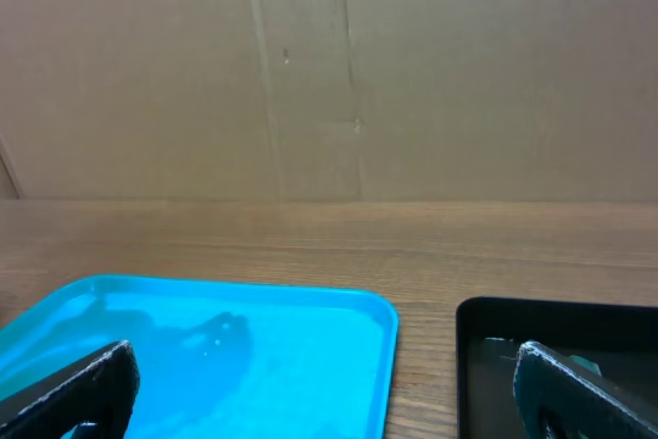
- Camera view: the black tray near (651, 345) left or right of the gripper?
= right
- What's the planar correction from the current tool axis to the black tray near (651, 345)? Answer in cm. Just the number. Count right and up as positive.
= (25.1, -14.4)
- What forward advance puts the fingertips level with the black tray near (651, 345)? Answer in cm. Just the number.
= 16.4
